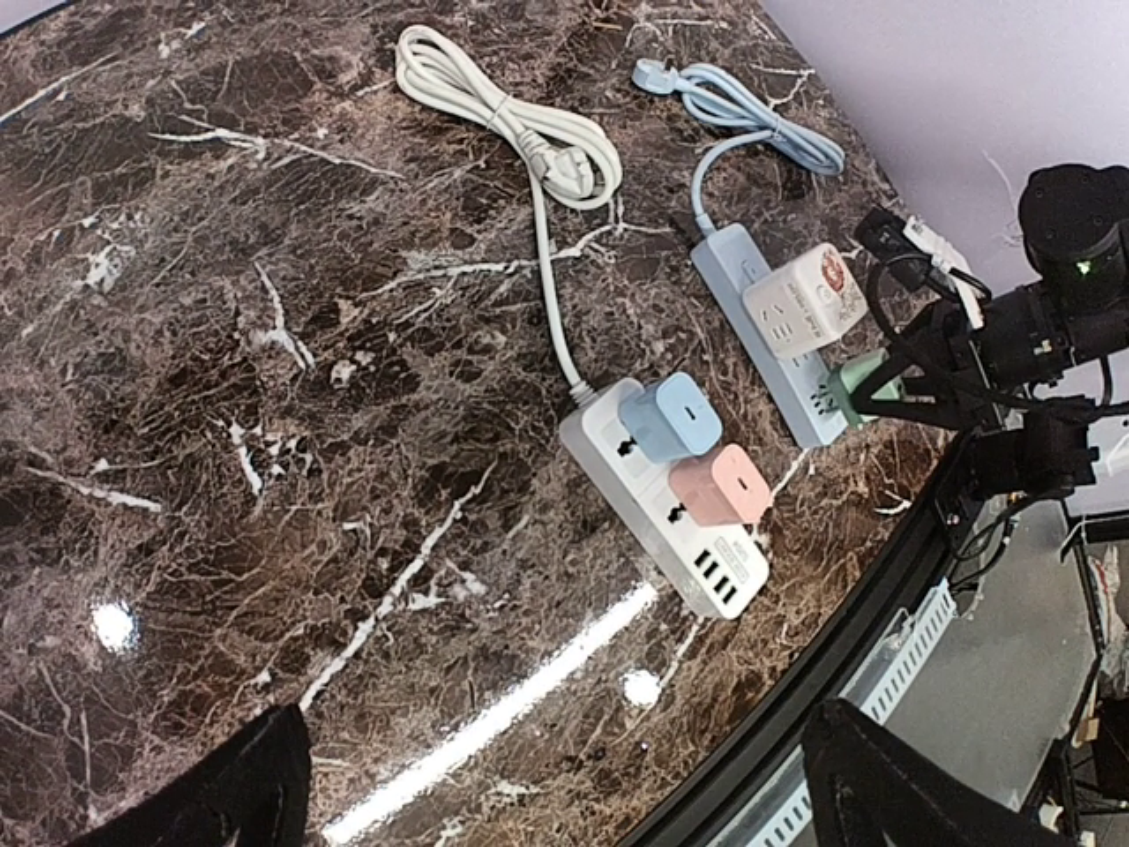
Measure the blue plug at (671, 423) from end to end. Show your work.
True size ≈ 4.2 cm
Edges: (649, 387), (692, 455)
Size in pixels = √((692 − 649)² + (455 − 387)²) = 80 px
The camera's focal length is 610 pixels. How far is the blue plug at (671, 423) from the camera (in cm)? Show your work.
Depth = focal length × true size / size in pixels = 610 × 4.2 / 80 = 32.0 cm
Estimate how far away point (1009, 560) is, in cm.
53.6
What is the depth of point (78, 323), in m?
0.260
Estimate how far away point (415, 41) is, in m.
0.337
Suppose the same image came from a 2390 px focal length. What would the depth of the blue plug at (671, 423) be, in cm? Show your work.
Depth = focal length × true size / size in pixels = 2390 × 4.2 / 80 = 125.5 cm
